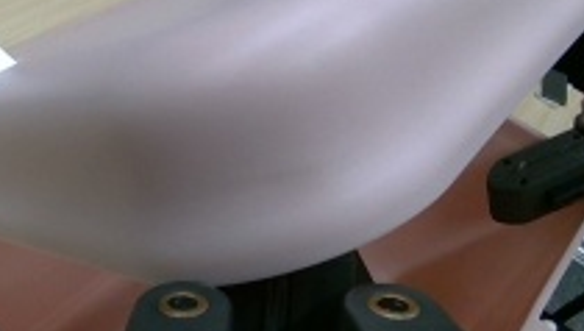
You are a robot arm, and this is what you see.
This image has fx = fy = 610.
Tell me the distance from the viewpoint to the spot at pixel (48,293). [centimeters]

The spot at pixel (48,293) sits about 26.4 centimeters away.

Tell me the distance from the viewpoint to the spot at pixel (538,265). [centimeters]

26.5 centimeters from the camera.

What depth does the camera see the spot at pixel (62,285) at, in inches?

Close to 10.6 inches.

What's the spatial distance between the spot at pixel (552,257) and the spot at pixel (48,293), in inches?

About 8.4 inches, straight-line.

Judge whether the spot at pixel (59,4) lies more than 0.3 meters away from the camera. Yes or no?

Yes

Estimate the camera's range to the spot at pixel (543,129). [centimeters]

50.2 centimeters, roughly.

